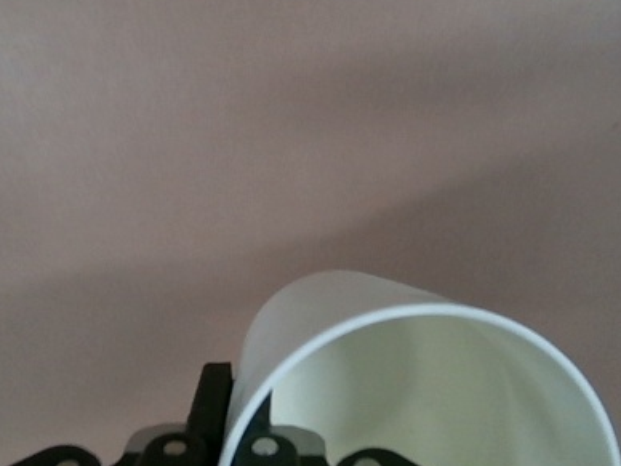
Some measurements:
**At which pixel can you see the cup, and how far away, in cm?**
x=445, y=421, 19.2 centimeters

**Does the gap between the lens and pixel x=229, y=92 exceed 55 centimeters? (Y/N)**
N

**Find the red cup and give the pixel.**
Red cup not found

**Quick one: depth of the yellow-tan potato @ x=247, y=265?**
Yellow-tan potato not found

